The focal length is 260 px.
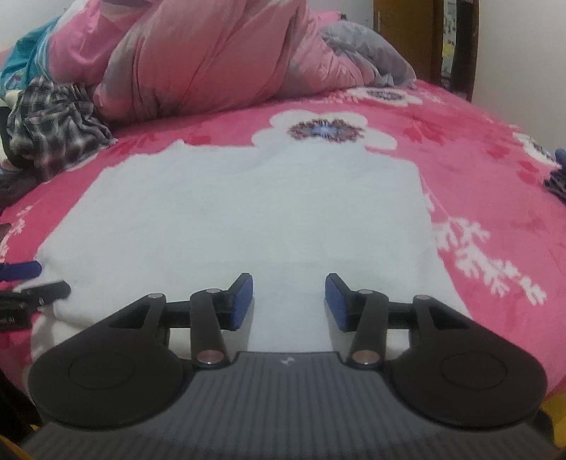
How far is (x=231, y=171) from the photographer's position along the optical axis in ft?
0.97

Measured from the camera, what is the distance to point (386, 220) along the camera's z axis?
0.705 ft

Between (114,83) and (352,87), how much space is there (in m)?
0.67

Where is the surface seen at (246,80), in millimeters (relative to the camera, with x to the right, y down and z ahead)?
(-92, -309, 526)

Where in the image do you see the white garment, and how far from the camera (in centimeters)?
(248,212), 23.9 centimeters

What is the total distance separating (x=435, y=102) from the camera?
26.48 inches

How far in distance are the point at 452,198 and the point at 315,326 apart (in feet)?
0.74

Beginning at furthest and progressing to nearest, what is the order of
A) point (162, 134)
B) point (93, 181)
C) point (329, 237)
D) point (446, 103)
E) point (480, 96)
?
point (480, 96), point (446, 103), point (162, 134), point (93, 181), point (329, 237)

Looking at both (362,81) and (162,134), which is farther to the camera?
(362,81)

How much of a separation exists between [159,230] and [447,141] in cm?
47.6

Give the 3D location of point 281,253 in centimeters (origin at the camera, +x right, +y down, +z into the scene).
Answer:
(-0.4, 2.6, 19.6)

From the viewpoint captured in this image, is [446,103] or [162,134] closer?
[162,134]

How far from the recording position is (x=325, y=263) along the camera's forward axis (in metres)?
0.18

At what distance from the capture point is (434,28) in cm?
184.3

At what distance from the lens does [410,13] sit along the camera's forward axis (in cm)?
170.4

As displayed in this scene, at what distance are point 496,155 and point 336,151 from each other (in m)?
0.34

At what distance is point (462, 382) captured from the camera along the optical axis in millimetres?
41

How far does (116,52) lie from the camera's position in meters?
0.40
